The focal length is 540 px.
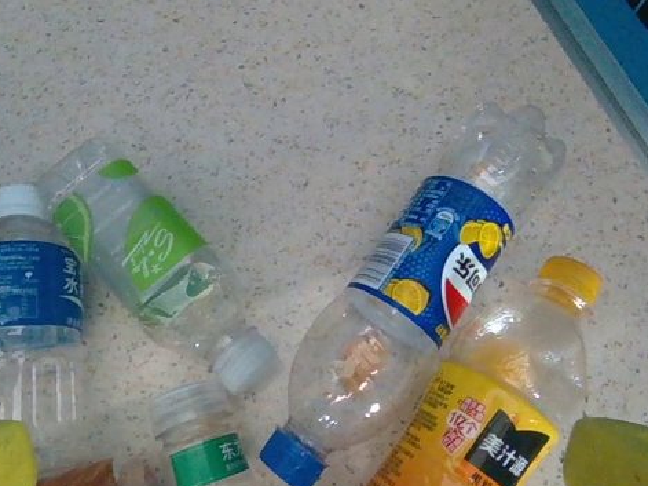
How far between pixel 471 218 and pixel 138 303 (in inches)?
6.79

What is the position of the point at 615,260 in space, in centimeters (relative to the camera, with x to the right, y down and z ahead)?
(17.2, 1.1, 32.7)

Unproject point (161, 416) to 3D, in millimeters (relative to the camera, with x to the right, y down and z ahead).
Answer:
(-79, 84, 256)

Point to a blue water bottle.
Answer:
(19, 303)

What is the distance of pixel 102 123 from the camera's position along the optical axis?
0.36 meters

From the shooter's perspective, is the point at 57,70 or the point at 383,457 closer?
the point at 383,457

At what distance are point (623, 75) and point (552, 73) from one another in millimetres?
70

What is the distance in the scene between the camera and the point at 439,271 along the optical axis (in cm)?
26.6

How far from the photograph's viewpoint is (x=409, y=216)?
0.936ft

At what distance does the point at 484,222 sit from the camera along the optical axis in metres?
0.28

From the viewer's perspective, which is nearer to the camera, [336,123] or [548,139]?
[548,139]

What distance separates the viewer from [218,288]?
270 millimetres

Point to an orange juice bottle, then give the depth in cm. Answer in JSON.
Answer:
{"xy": [473, 468], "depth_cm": 23.6}

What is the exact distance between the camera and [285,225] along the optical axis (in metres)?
0.34

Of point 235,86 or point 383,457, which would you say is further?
point 235,86

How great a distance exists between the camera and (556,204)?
34.0 cm

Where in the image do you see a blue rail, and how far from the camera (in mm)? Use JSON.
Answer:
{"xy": [618, 35], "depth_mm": 408}

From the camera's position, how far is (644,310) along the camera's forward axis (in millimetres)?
318

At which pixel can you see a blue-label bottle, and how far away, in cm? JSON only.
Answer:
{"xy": [432, 269], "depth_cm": 26.6}

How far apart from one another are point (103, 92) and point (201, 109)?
73 millimetres
